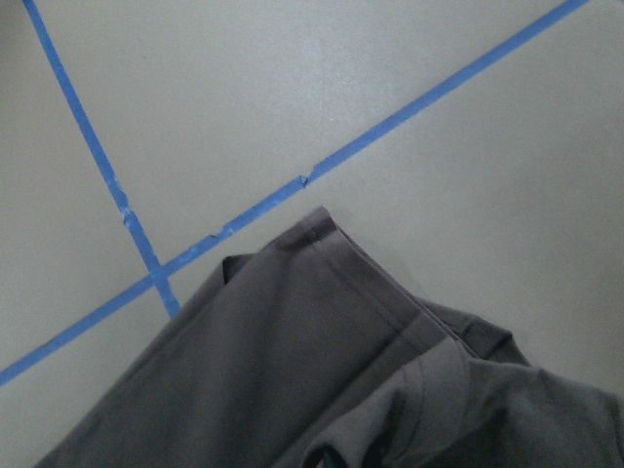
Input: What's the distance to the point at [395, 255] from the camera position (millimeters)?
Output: About 295mm
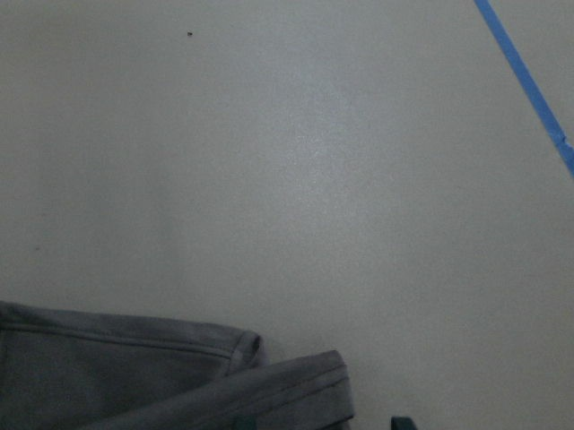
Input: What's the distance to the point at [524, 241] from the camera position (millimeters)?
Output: About 242mm
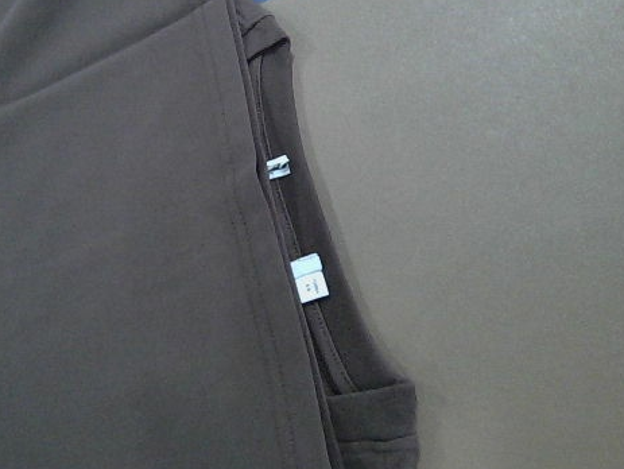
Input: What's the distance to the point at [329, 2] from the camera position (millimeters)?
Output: About 296mm
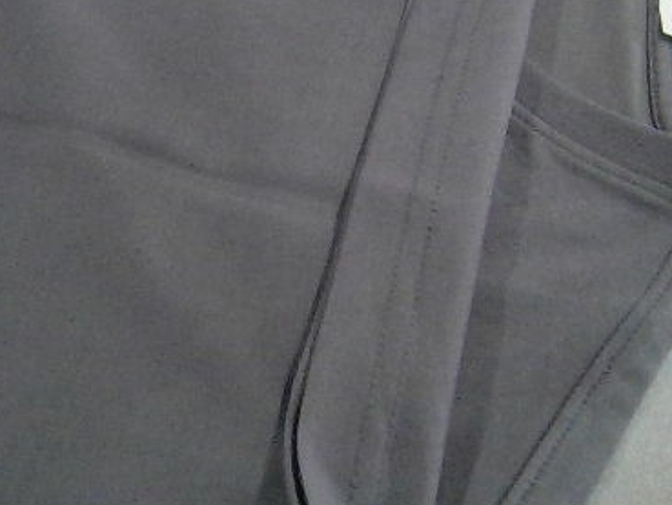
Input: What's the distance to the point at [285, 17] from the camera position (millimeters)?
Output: About 250mm
